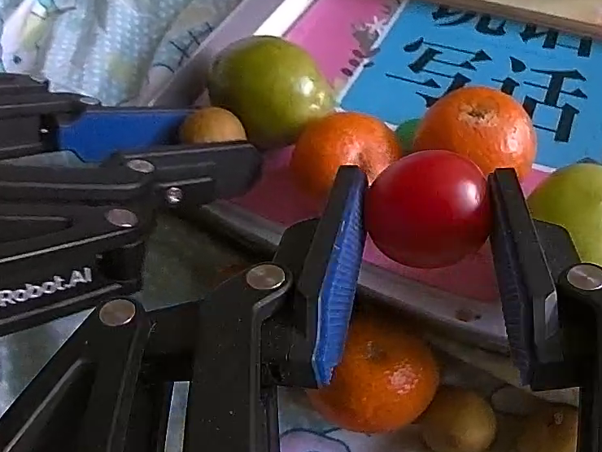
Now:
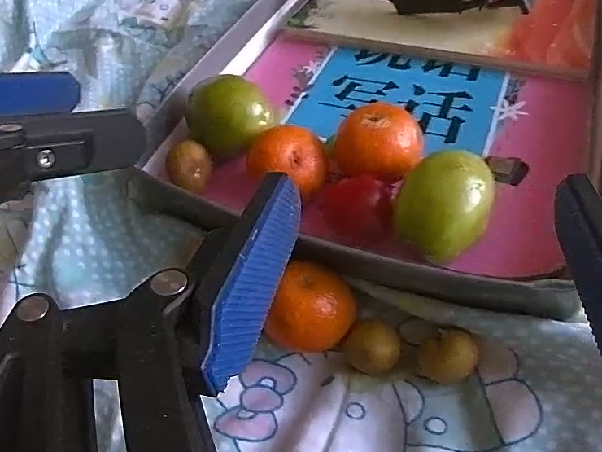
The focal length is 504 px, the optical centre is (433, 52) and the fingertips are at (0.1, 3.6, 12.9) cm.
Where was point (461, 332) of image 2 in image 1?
[571, 410]
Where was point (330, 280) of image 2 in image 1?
[407, 344]
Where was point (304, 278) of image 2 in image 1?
[373, 346]
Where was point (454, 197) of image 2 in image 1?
[597, 229]
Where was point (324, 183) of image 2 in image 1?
[402, 199]
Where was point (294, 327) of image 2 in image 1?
[360, 413]
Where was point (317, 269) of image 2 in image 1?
[391, 330]
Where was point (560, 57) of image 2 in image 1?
out of view
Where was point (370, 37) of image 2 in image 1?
out of view
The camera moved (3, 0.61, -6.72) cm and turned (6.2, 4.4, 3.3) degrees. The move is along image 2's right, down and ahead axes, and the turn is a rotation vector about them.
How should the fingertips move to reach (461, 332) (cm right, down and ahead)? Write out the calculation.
In image 1: (571, 410)
Lens distortion: too large to triangulate
Depth ≈ 17.2 cm
Right of the camera ≈ 1.1 cm
Down from the camera ≈ 10.8 cm
From the fingertips = (right, down, depth) − fingertips = (1.1, 10.8, 17.2) − (0.1, 3.6, 12.9) = (1.0, 7.2, 4.3) cm
Between the fingers? no
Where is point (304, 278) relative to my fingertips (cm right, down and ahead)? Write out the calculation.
In image 1: (373, 346)
Lens distortion: large, but it has little effect on this depth
Corrected for the turn = (373, 346) rotated by (-6.2, -4.4, -3.3) degrees = (348, 433)
Shift in y = 433 − 278 = 155 px
Pixels from centre = 433 − 52 = 381 px
Depth = (focal length × move down − pixels from centre × move ahead) ÷ shift = (504 × 0.61 − 381 × (-6.72)) ÷ 155 = (307.44 − (-2560.32)) ÷ 155 = 2867.76 ÷ 155 = 18.5 cm
Right of the camera ≈ -5.2 cm
Down from the camera ≈ 9.1 cm
From the fingertips = (right, down, depth) − fingertips = (-5.2, 9.1, 18.5) − (0.1, 3.6, 12.9) = (-5.3, 5.5, 5.6) cm
Between the fingers? no
